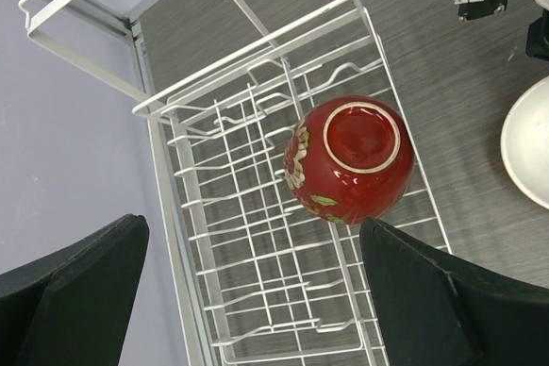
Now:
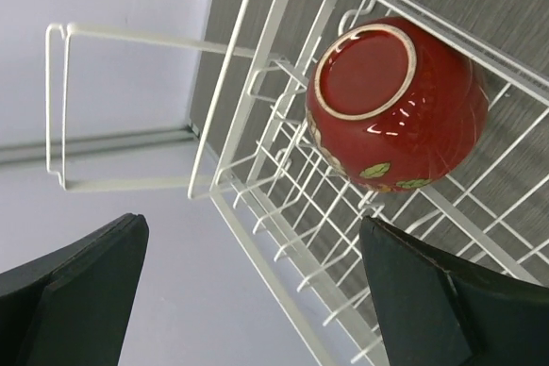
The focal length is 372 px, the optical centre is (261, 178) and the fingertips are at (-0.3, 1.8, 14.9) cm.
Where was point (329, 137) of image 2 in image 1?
[311, 160]
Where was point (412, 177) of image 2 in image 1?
[337, 215]
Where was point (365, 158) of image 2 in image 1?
[321, 187]
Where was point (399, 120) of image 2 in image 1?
[355, 179]
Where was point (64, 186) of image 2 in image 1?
[30, 31]
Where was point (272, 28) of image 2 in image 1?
[302, 41]
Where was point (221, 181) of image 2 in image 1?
[165, 113]
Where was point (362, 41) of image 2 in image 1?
[373, 118]
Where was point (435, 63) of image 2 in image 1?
[400, 161]
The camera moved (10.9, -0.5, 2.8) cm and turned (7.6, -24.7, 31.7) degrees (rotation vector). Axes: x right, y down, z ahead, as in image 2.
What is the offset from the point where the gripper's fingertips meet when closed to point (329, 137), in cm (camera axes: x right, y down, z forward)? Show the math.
Same point in image 1: (311, 160)
Lens distortion: small
Corrected for the turn = (311, 160) rotated by (-7.6, 24.7, -31.7) degrees = (480, 133)
Disparity in x = 480 - 329 = 151 px
Pixels from centre = 480 - 261 = 219 px
Depth = (focal length * move right - pixels from centre * move ahead) / disparity = (372 * 10.9 - 219 * 2.8) / 151 = (4054.8 - 613.2) / 151 = 3441.6 / 151 = 22.8 cm
Right of the camera = (x - centre x) * depth / focal length = (329 - 261) * 22.8 / 372 = 4.2 cm
Down from the camera = (y - centre y) * depth / focal length = (137 - 178) * 22.8 / 372 = -2.5 cm
Offset = (right, down, depth) - fingertips = (4.2, -2.5, 22.8) - (-0.3, 1.8, 14.9) = (4.5, -4.3, 7.9) cm
If I closed now, would that point be between the fingertips? no
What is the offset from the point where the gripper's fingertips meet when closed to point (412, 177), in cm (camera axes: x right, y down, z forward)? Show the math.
Same point in image 1: (337, 215)
Lens distortion: small
Corrected for the turn = (337, 215) rotated by (-7.6, 24.7, -31.7) degrees = (554, 170)
Disparity in x = 554 - 412 = 142 px
Pixels from centre = 554 - 261 = 293 px
Depth = (focal length * move right - pixels from centre * move ahead) / disparity = (372 * 10.9 - 293 * 2.8) / 142 = (4054.8 - 820.4) / 142 = 3234.4 / 142 = 22.8 cm
Right of the camera = (x - centre x) * depth / focal length = (412 - 261) * 22.8 / 372 = 9.3 cm
Down from the camera = (y - centre y) * depth / focal length = (177 - 178) * 22.8 / 372 = -0.1 cm
Offset = (right, down, depth) - fingertips = (9.3, -0.1, 22.8) - (-0.3, 1.8, 14.9) = (9.6, -1.9, 7.9) cm
If I closed now, would that point be between the fingertips? no
